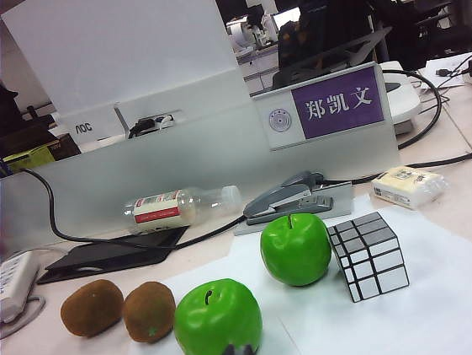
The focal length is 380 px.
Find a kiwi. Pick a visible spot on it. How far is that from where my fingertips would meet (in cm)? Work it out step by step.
Where the fingertips would meet: pixel (238, 350), depth ~ 9.6 cm
Kiwi: pixel (92, 309), depth ~ 46.2 cm
Ahead = object depth - fingertip depth = 46.2 - 9.6 = 36.6 cm
Right of the fingertips ~ -20.9 cm
Down from the fingertips ~ 9.3 cm
Total distance = sqrt(ahead**2 + right**2 + down**2) = sqrt(36.6**2 + (-20.9)**2 + 9.3**2) = 43.2 cm
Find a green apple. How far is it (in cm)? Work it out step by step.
Pixel: (217, 315)
Opposite edges: (176, 340), (257, 304)
Size in the image = sqrt((257 - 176)**2 + (340 - 304)**2) = 89 px
Real size ~ 7.7 cm
Distance = focal length * real size / size in the image = 380 * 7.7 / 89 = 32.9 cm
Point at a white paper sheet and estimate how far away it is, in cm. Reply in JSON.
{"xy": [451, 339], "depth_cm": 31.1}
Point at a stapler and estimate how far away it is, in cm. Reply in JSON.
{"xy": [292, 197], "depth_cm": 56.3}
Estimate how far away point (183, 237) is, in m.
0.64
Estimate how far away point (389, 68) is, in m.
0.94
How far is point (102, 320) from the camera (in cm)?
46.8
